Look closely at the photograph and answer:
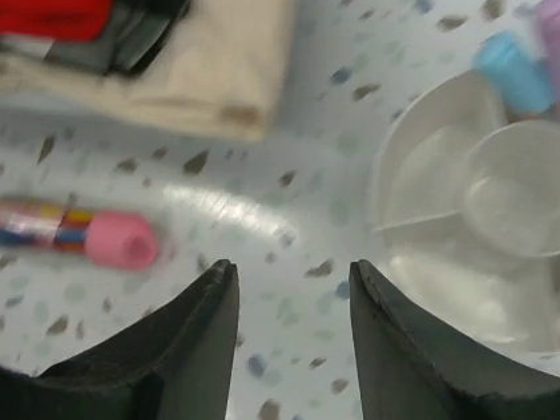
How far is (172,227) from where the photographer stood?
39.9cm

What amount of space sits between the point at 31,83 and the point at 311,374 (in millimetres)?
254

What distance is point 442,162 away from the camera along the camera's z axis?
0.946 ft

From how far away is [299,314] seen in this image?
1.189 feet

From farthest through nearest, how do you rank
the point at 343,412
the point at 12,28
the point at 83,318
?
the point at 83,318
the point at 343,412
the point at 12,28

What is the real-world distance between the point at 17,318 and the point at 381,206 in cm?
30.9

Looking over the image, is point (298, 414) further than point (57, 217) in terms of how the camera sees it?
No

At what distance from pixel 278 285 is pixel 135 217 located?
11.2cm

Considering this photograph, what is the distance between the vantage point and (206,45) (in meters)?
0.283

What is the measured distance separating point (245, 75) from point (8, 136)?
0.950 ft

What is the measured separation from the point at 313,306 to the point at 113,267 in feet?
0.517

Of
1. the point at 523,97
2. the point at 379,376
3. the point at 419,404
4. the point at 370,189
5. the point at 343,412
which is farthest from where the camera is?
the point at 370,189

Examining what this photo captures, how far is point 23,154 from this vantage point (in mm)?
446

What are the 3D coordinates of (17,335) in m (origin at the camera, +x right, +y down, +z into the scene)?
(-0.205, 0.098, 0.413)

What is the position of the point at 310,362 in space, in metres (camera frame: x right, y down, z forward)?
(0.021, 0.103, 0.354)

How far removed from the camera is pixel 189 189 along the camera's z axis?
1.318 ft

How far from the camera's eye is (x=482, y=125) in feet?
0.912

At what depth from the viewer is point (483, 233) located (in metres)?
0.232

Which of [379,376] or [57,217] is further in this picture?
[57,217]

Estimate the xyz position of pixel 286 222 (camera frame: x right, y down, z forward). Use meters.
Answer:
(0.005, 0.009, 0.378)

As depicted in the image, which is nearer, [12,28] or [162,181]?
[12,28]

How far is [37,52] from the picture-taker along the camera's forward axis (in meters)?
0.280

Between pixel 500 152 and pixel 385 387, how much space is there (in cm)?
18.3
